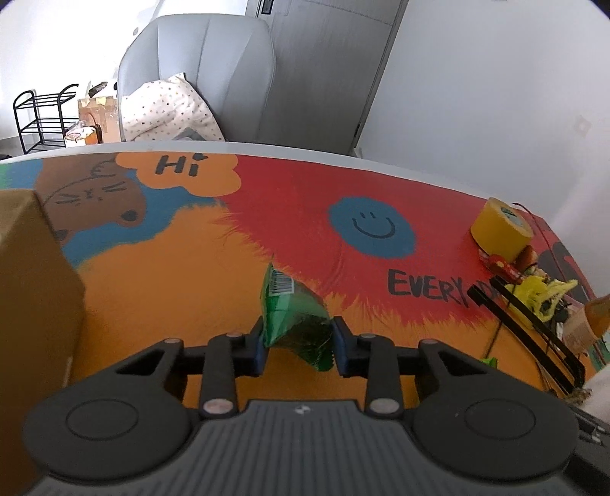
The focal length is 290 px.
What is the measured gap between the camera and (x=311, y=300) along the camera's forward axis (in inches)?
5.41

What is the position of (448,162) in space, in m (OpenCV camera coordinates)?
(0.568, -0.362, 0.950)

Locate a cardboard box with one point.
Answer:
(34,305)

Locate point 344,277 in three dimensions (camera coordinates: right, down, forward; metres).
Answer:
(0.035, 0.017, 0.231)

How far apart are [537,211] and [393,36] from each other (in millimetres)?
1403

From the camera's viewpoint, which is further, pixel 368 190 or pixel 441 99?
pixel 441 99

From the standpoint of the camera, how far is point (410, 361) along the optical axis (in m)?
0.095

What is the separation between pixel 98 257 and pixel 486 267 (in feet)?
1.308

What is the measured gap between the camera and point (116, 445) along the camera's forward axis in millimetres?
39

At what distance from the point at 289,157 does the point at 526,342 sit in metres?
0.348

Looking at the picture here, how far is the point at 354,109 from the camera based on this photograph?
1671 millimetres

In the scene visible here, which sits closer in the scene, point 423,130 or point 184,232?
point 184,232

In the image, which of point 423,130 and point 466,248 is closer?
point 466,248

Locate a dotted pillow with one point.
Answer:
[172, 111]

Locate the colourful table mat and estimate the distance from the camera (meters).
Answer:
(191, 275), 0.200 meters

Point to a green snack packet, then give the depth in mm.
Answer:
(294, 317), 124 mm

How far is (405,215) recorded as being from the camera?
31.4 centimetres

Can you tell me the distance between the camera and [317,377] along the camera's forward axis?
0.556ft

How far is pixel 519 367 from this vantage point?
201 mm

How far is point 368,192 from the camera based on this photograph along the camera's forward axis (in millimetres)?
328

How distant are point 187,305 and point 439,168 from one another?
110.3 centimetres
